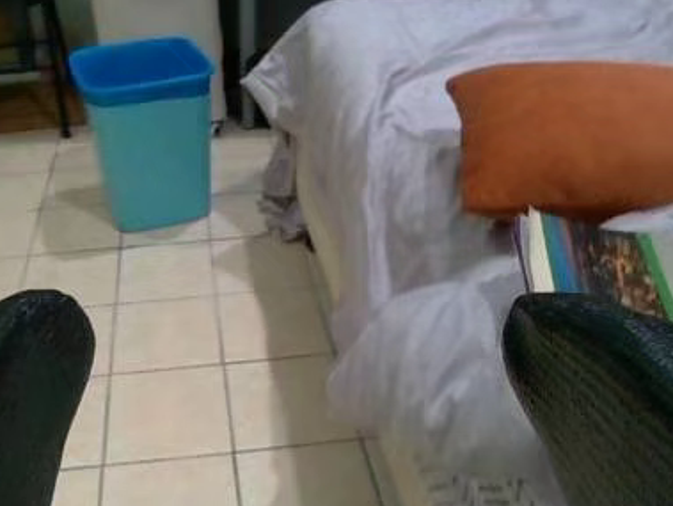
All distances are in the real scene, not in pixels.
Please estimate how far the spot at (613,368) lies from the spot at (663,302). Approximately 0.469 metres.
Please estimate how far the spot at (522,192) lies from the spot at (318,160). Approximately 0.458 metres.
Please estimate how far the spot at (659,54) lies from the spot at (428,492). Approximately 0.671 metres.
